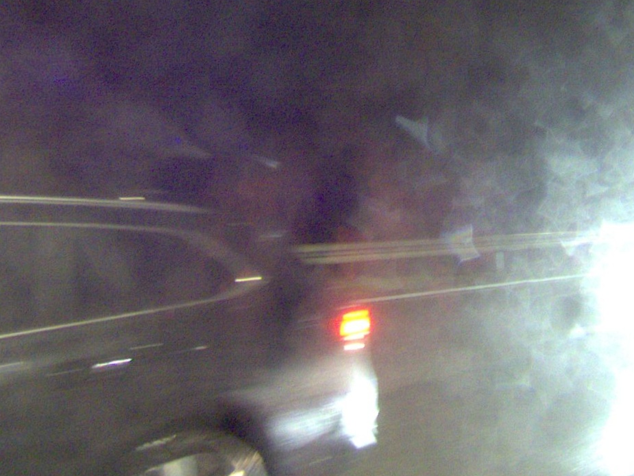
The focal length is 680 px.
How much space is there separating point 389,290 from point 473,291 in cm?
159

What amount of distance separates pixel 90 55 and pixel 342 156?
32.8ft

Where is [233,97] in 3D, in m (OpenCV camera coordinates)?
(-2.62, -4.30, 21.70)

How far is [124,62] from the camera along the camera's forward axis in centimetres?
1249

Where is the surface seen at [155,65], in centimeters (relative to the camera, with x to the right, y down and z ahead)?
(-297, -309, 1278)

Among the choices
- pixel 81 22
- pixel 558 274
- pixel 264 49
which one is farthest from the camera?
pixel 264 49

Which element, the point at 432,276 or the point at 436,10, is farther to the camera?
the point at 432,276

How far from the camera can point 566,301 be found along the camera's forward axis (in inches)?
369

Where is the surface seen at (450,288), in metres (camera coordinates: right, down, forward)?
(2.18, 0.78, 10.96)

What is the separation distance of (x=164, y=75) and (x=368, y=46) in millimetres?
9352

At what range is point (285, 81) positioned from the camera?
21237 millimetres

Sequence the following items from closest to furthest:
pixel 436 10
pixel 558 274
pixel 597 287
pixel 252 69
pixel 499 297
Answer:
pixel 436 10 → pixel 499 297 → pixel 597 287 → pixel 558 274 → pixel 252 69

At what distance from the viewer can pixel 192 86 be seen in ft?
46.2

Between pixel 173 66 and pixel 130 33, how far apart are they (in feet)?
3.11

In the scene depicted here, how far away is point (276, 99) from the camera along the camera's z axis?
2137cm

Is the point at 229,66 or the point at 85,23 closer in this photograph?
the point at 85,23

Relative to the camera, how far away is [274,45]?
58.4 feet

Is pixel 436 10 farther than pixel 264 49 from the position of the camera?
No

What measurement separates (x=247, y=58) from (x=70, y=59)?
7926 millimetres

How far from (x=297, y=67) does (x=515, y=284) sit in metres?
12.3

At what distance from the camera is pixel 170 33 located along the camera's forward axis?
15.6 metres

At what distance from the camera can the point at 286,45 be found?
2040 centimetres

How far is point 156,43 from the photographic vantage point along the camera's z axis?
1549cm
